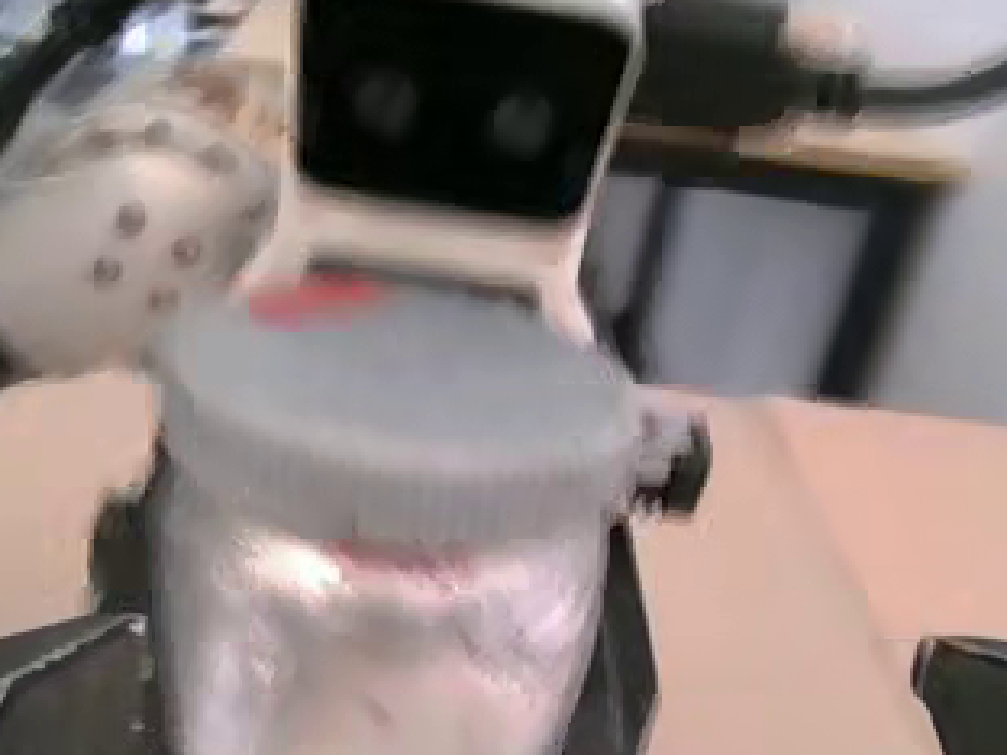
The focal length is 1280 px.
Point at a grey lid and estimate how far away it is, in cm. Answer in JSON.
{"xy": [501, 440], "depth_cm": 11.6}
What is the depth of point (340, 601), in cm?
11.6
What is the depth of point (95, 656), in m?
0.089
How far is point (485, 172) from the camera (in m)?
0.169
